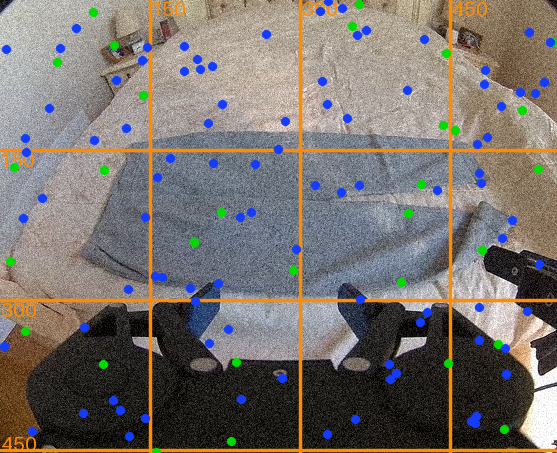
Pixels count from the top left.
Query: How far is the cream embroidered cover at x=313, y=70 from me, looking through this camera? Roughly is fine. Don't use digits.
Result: seven hundred twenty-eight millimetres
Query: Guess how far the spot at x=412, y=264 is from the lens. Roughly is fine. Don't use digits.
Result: three hundred sixty-one millimetres
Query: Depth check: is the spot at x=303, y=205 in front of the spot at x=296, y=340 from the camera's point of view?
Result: no
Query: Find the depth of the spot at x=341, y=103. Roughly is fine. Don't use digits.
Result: six hundred one millimetres
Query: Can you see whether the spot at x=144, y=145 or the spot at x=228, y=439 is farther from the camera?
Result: the spot at x=144, y=145
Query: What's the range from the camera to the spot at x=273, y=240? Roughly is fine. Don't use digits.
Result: three hundred ninety-seven millimetres
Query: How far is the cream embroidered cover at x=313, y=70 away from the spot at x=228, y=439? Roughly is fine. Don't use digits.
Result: eight hundred ninety-three millimetres
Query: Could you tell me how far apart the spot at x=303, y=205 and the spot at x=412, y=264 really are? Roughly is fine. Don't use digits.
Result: one hundred ninety-seven millimetres
